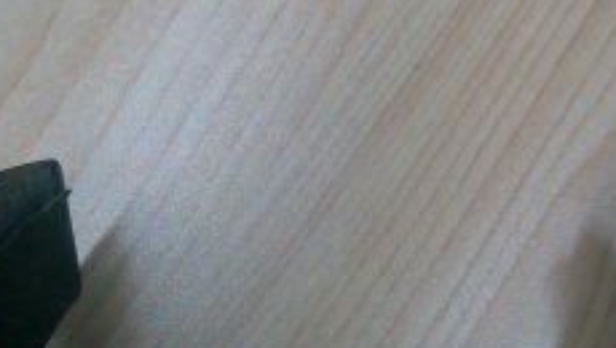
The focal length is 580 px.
How far back from the lens is point [143, 252]? In cm, please.
=> 9.9
From the viewpoint of this shot, is point [437, 172] under 20 cm away? (yes/no)
=> Yes.
What margin of depth does point [526, 194] have over point [4, 266]? In cm, please.
=> 3.5
Are the camera and point [81, 204] more than 25 cm apart? (yes/no)
=> No.
In the actual world, point [143, 252] is how far from point [381, 20]? In cm, please.
=> 6.4
I'd like the distance from the camera to point [223, 204]. In cm, please.
=> 10.2
Find the real distance, not the image one, between point [437, 172] and point [81, 204]. In cm, please.
=> 6.3
Tell me the distance between the camera and point [381, 20]. In cm, please.
=> 11.7
